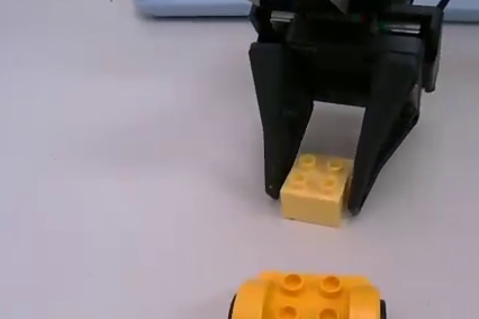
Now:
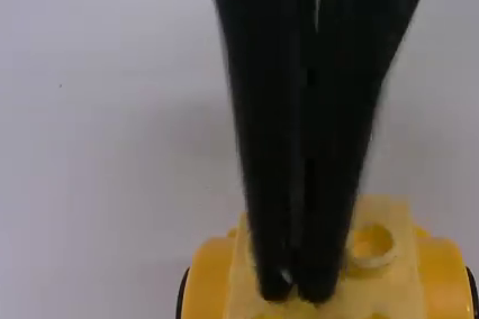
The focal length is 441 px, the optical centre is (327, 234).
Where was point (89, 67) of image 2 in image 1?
[182, 148]
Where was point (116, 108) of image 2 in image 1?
[199, 178]
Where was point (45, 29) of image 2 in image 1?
[154, 119]
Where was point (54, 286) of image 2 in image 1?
[162, 285]
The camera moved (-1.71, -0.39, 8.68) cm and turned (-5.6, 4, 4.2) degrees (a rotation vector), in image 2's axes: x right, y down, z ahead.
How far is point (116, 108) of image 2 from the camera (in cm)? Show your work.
In image 1: (199, 178)
Lens distortion: small
Corrected for the turn = (199, 178) rotated by (5.6, -4, -4.2) degrees = (157, 143)
Disparity in x = 157 - 116 = 41 px
Pixels from centre = 157 - 327 = -170 px
Depth = (focal length * move right - pixels from centre * move ahead) / disparity = (441 * (-1.71) - (-170) * 8.68) / 41 = (-754.11 - (-1475.6)) / 41 = 721.49 / 41 = 17.6 cm
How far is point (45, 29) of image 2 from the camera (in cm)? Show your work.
In image 1: (154, 119)
Lens distortion: small
Corrected for the turn = (154, 119) rotated by (5.6, -4, -4.2) degrees = (101, 82)
Disparity in x = 101 - 45 = 56 px
Pixels from centre = 101 - 327 = -226 px
Depth = (focal length * move right - pixels from centre * move ahead) / disparity = (441 * (-1.71) - (-226) * 8.68) / 56 = (-754.11 - (-1961.68)) / 56 = 1207.57 / 56 = 21.6 cm
